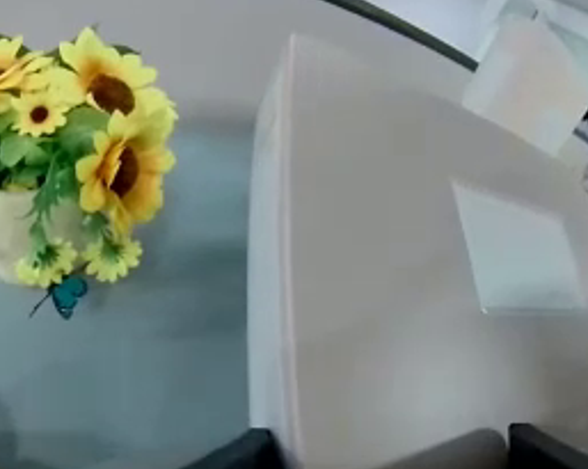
range to pixel (170, 239): 343 millimetres
pixel (184, 248) z distance from camera: 339 millimetres
depth difference (pixel (227, 5) farther than pixel (72, 165)): 279 millimetres
